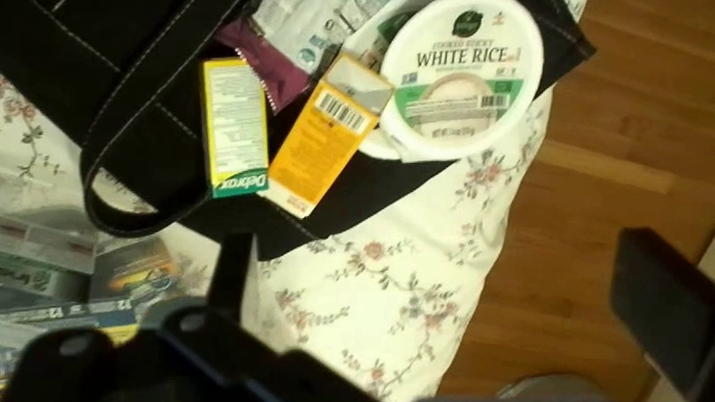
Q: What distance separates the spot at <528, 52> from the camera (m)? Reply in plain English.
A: The camera is 0.523 metres from the spot at <528, 52>.
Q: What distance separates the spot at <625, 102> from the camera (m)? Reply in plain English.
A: The camera is 1.714 metres from the spot at <625, 102>.
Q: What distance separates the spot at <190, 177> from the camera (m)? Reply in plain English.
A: The camera is 0.548 metres from the spot at <190, 177>.
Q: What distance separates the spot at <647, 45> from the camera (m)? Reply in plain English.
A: The camera is 1.651 metres from the spot at <647, 45>.
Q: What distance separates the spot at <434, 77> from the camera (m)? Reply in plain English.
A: The camera is 0.516 metres from the spot at <434, 77>.
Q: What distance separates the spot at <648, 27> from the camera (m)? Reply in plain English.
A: The camera is 1.627 metres from the spot at <648, 27>.
